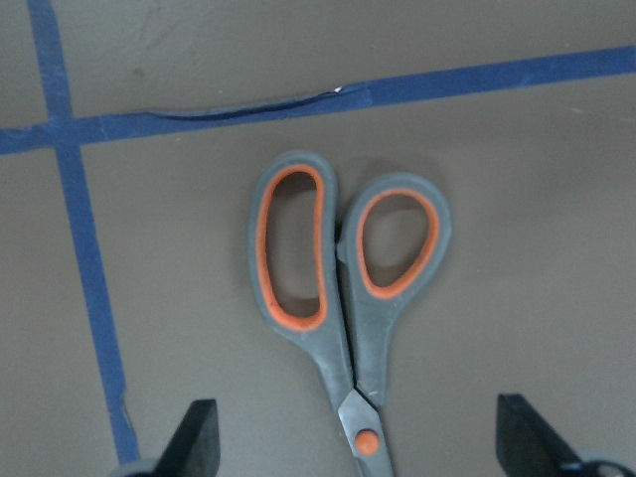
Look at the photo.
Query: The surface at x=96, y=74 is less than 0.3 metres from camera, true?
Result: yep
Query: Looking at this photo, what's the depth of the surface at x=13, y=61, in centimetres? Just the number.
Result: 17
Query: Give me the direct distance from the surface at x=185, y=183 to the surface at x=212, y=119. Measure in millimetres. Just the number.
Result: 27
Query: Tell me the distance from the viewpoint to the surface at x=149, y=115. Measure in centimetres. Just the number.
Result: 18
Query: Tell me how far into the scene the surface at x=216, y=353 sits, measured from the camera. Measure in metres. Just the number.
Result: 0.19
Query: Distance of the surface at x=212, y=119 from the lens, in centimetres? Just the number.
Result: 18
